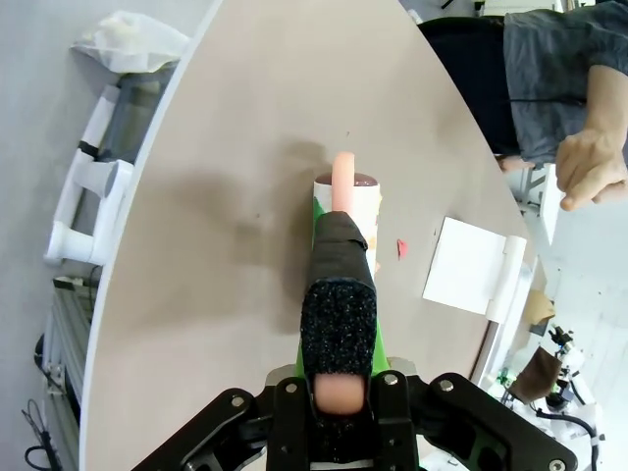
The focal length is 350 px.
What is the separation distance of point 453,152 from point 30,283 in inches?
37.73

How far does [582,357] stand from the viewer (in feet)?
6.140

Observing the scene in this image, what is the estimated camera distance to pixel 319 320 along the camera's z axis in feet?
0.309

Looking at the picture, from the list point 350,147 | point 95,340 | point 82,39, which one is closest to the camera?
point 95,340

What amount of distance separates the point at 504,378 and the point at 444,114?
8.749ft

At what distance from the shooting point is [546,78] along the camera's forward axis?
47.4 centimetres

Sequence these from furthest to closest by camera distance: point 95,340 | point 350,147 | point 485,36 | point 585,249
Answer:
point 585,249 > point 485,36 > point 350,147 > point 95,340

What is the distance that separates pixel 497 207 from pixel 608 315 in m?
3.617

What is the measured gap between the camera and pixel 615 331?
2.752 meters

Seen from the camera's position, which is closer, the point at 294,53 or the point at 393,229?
the point at 294,53

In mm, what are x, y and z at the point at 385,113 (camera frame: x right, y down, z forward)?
(54, -119, 279)

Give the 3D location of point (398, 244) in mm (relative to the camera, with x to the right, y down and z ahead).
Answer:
(76, -9, 342)

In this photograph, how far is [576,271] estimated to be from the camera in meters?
3.176

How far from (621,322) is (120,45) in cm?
435.2

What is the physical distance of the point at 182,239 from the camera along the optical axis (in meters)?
0.178

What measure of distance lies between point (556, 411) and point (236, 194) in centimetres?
120.5

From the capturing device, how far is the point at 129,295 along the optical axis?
0.162m

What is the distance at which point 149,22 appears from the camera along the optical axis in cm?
68.3

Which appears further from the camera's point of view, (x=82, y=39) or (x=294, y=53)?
(x=82, y=39)

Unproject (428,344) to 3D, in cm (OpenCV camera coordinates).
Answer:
(15.1, 12.8, 47.4)

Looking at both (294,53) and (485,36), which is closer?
(294,53)

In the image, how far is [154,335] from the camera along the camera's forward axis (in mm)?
177

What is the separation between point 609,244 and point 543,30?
3.683 m
